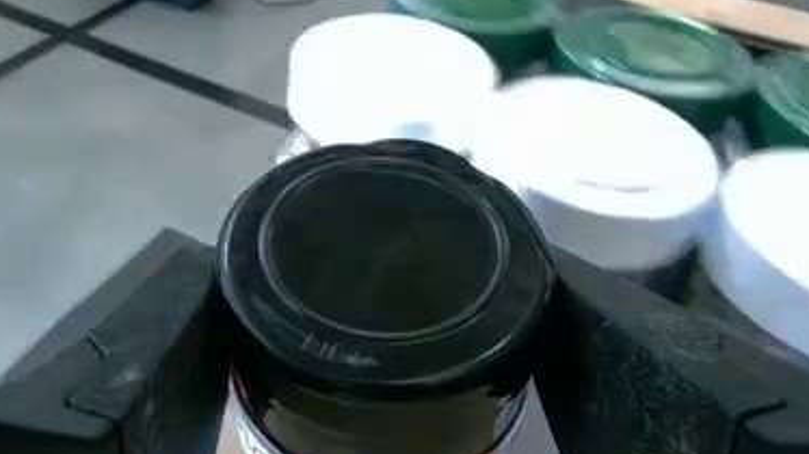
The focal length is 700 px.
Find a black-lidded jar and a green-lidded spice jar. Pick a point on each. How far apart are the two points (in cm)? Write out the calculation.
Black-lidded jar: at (386, 266), depth ≈ 8.7 cm
Green-lidded spice jar: at (645, 50), depth ≈ 16.0 cm
Offset in the image plane ≈ 7.7 cm
Depth offset = 16.0 - 8.7 = 7.3 cm
Total distance = sqrt(offset in the image plane^2 + depth offset^2) = sqrt(7.7^2 + 7.3^2) = 10.6 cm
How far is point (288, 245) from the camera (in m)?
0.090
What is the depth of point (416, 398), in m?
0.078
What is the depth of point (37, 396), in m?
0.060
